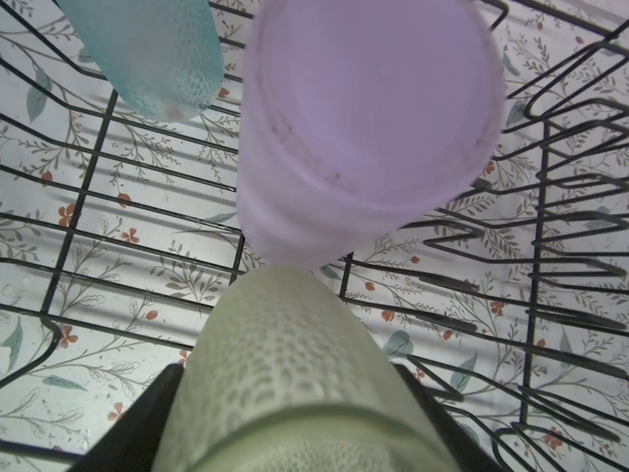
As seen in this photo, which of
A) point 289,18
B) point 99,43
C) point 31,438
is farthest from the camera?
point 31,438

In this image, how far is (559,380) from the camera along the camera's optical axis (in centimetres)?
24.6

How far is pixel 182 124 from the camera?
19.8cm

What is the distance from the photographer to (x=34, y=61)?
0.178 metres

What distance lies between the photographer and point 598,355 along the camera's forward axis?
25.7 centimetres

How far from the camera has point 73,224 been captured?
174 millimetres

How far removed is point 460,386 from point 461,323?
4.5cm

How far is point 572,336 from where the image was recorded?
0.830 ft

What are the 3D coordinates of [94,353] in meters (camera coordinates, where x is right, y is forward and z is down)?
(-0.154, 0.171, 0.077)

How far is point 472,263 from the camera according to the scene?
0.239 metres

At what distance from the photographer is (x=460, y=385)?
8.94 inches

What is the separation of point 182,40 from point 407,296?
22.1cm

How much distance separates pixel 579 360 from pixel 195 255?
32.9 centimetres

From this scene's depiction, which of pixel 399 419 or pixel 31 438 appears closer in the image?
pixel 399 419

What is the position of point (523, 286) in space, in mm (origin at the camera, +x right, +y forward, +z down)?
(177, 248, 40)

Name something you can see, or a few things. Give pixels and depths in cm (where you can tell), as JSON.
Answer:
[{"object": "pale green dimpled tumbler", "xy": [280, 347]}, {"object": "lilac tumbler", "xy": [369, 122], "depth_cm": 5.6}]

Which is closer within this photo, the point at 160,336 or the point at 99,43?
the point at 99,43

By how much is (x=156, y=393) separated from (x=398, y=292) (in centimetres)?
18.8
